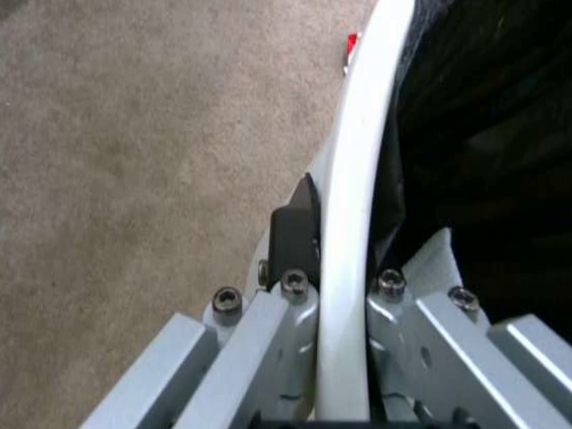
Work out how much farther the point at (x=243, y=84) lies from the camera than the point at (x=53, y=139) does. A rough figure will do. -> Approximately 12 centimetres
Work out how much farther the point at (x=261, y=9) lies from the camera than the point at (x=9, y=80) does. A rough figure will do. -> Approximately 19 centimetres
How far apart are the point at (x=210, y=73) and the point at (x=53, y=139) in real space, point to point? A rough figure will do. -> Approximately 24 centimetres
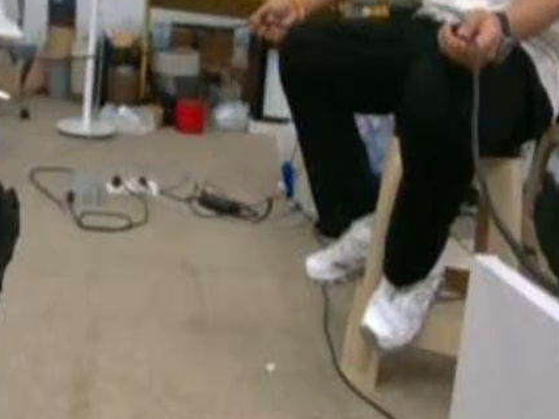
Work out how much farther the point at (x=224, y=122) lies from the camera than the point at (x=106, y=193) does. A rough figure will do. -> Approximately 163 centimetres
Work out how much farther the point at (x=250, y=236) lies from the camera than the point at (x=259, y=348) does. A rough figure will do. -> Approximately 78 centimetres
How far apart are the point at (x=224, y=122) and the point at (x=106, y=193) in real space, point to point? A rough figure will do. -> Approximately 170 centimetres
